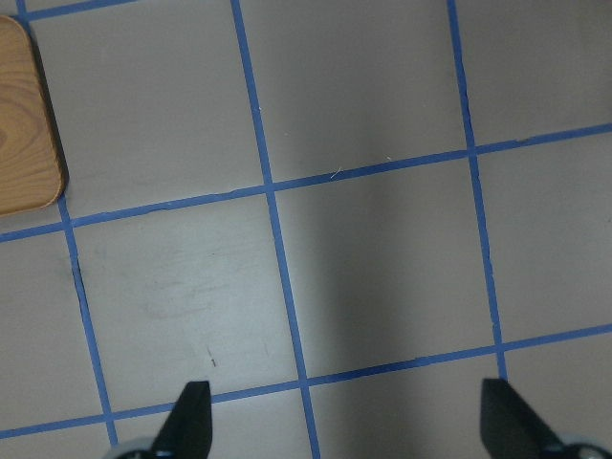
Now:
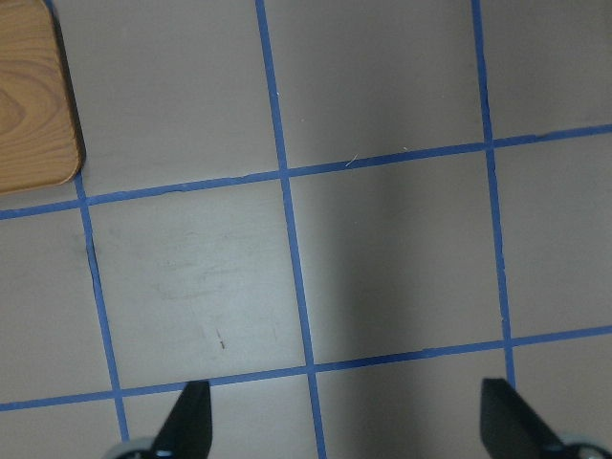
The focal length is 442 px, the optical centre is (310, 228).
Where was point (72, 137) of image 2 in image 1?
[54, 159]
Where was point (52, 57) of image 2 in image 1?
[31, 80]
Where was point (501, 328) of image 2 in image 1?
[492, 333]
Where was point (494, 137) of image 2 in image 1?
[477, 144]
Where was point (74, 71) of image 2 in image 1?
[54, 93]
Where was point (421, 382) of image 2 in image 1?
[415, 392]
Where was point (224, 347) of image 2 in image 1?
[215, 365]
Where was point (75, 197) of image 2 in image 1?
[58, 220]
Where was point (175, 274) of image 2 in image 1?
[163, 294]
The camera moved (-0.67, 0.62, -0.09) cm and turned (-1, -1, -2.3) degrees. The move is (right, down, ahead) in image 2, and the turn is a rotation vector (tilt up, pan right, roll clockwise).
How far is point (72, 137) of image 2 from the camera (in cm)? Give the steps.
In image 1: (54, 159)
Lens distortion: small
Without the rotation = (54, 159) rotated by (1, 1, 2.3) degrees = (67, 142)
Parallax in x = 67 - 72 = -5 px, too small to triangulate
Estimated depth ≈ 51.3 cm
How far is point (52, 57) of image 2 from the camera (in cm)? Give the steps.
In image 1: (31, 80)
Lens distortion: small
Without the rotation = (31, 80) rotated by (1, 1, 2.3) degrees = (46, 62)
Parallax in x = 46 - 52 = -6 px, too small to triangulate
Estimated depth ≈ 50.7 cm
